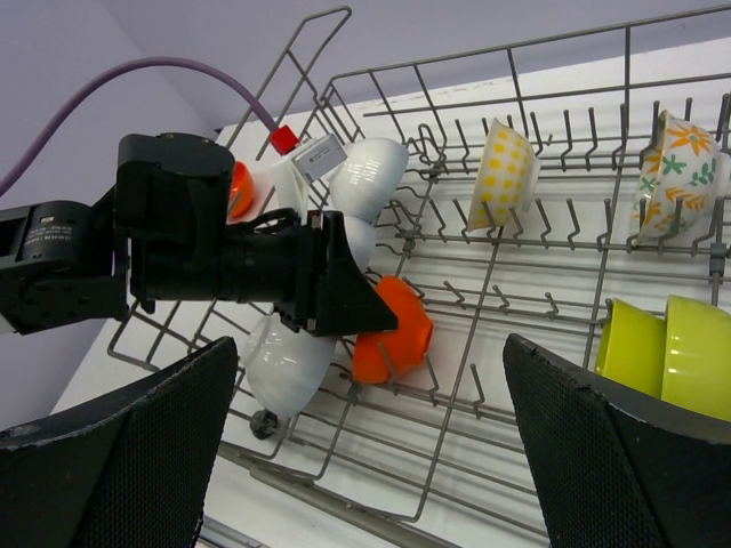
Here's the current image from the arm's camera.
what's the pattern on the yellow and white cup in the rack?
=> It has yellow polka dots on a white background.
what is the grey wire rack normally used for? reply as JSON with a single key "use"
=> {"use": "holding dishes"}
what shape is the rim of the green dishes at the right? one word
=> Round
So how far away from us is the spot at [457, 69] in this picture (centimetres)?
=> 69.0
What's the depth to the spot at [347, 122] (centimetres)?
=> 74.2
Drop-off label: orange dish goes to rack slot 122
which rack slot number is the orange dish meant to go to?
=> The orange dish goes to rack slot 122.
